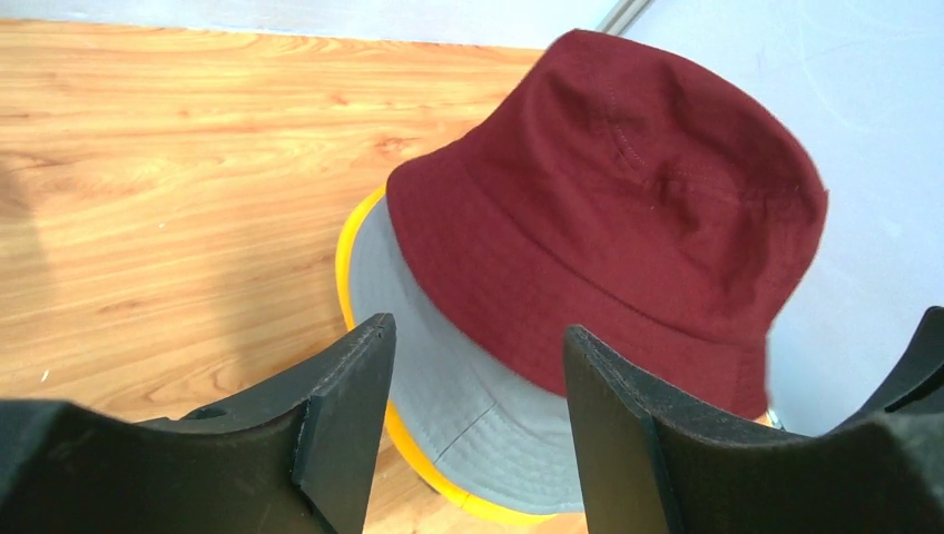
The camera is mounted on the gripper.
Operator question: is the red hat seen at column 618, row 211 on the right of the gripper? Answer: yep
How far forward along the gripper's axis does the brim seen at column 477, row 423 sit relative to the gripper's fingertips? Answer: 0.018 m
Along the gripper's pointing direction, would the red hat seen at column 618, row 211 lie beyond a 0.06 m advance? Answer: yep
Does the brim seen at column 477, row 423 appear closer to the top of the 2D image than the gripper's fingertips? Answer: nope
